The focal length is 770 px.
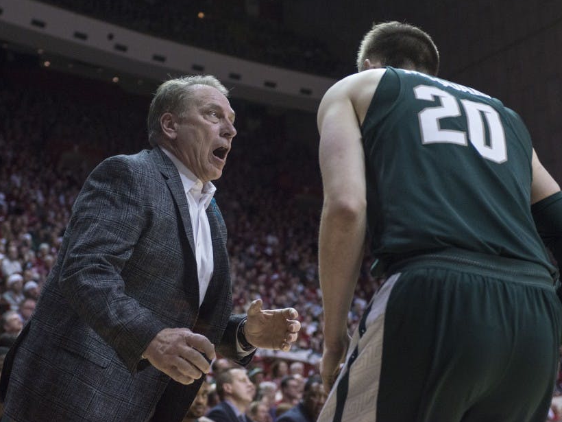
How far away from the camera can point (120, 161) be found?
204cm

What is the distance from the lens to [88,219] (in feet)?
6.30

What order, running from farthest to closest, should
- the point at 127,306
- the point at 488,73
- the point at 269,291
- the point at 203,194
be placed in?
the point at 488,73
the point at 269,291
the point at 203,194
the point at 127,306

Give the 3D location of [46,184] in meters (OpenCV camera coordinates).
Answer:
(-4.98, -0.57, 16.23)

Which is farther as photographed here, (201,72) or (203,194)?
(201,72)

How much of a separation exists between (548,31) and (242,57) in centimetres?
769

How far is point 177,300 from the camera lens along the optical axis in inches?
80.3

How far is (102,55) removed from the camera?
1891cm

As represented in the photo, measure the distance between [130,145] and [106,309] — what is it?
19.1m

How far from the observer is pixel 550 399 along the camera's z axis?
160cm

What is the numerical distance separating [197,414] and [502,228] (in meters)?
3.74

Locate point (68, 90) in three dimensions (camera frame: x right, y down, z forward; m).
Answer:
(-5.79, -3.29, 20.91)

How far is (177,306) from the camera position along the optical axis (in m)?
2.04

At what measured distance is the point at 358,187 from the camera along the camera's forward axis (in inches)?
62.4

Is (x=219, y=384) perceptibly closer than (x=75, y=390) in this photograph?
No

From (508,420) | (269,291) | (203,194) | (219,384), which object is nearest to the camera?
(508,420)

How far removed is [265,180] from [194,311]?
20.1 m

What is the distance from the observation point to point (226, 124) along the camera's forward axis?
91.8 inches

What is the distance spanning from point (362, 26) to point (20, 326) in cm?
1800

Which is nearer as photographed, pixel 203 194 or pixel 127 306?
pixel 127 306

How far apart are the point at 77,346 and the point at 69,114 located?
19.1 metres

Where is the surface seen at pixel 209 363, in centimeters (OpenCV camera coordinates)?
(-17, 35, 179)

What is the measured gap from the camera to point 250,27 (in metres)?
22.5
